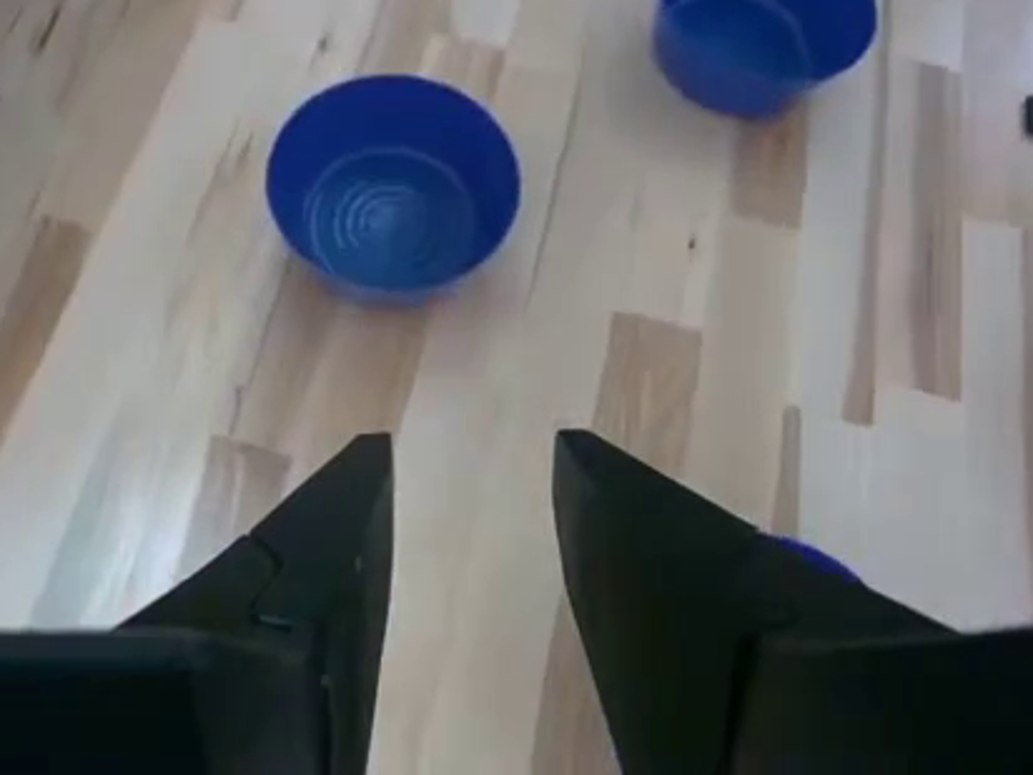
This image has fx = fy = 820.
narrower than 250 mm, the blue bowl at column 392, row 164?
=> Yep
